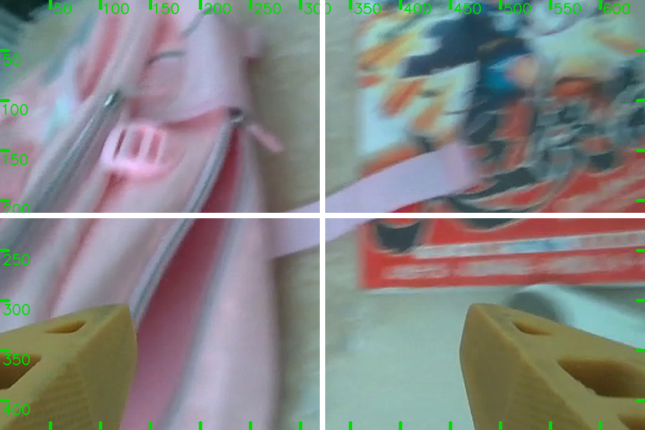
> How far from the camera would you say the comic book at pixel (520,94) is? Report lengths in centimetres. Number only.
25
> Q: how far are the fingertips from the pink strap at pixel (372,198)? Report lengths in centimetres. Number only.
19
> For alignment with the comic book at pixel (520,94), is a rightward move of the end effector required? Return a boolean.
True
